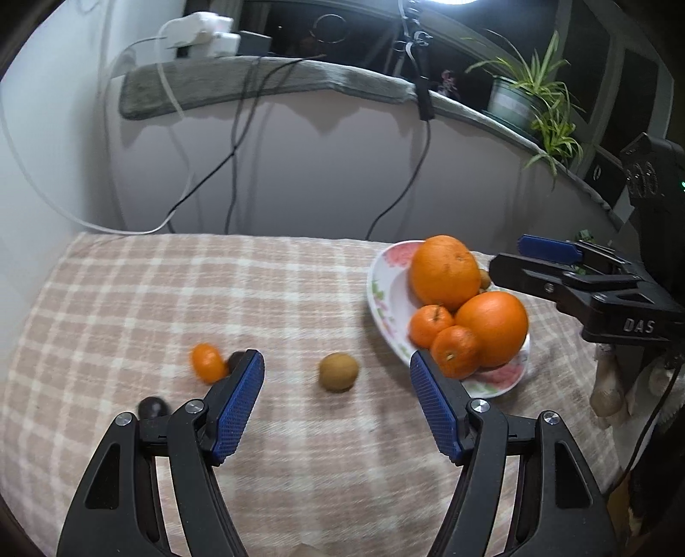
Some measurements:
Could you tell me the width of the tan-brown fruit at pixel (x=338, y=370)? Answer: Somewhere near 2.7 centimetres.
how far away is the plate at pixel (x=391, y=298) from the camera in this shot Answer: Roughly 22.8 centimetres.
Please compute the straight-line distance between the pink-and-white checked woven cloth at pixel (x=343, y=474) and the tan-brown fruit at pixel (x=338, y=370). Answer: Close to 7.2 centimetres.
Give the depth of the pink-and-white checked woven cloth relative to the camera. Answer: Looks like 13.7 centimetres.
